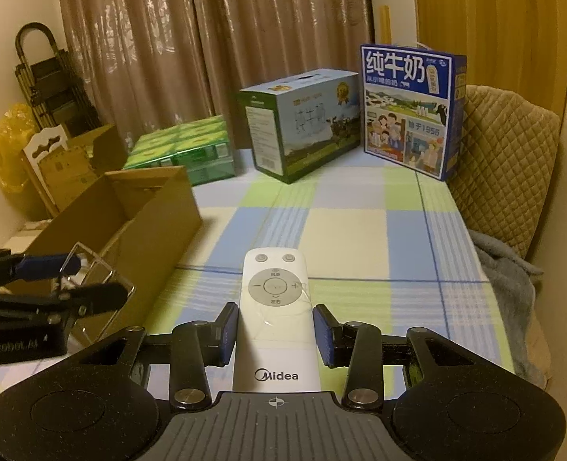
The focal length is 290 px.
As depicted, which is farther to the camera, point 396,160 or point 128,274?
point 396,160

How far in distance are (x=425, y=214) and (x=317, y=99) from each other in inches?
12.83

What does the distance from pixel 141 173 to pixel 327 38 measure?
1.198 m

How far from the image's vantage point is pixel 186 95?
1560 millimetres

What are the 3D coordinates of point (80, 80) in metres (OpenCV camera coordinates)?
(-1.414, -1.072, 1.529)

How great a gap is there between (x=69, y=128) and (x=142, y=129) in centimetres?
52.7

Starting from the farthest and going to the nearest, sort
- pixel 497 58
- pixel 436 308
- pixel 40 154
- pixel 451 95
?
pixel 40 154 > pixel 497 58 > pixel 451 95 > pixel 436 308

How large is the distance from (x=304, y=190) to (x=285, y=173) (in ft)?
0.187

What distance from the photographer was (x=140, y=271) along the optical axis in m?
0.388

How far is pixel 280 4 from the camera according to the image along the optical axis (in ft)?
3.776

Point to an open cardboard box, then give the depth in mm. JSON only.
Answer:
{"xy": [150, 212], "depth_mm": 405}

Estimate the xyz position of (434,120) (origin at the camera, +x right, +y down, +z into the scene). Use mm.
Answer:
(313, -229, 528)

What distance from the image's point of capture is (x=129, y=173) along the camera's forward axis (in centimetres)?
52.1

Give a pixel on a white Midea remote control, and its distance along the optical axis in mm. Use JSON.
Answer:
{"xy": [276, 314], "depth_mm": 141}

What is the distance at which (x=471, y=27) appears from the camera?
0.479m

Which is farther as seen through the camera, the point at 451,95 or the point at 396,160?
the point at 396,160

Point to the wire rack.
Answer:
[95,271]

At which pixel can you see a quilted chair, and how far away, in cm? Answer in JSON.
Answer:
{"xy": [506, 155], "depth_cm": 59.9}

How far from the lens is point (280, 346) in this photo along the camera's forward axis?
126 mm

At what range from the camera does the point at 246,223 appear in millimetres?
556

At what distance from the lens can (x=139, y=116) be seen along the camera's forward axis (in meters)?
1.658
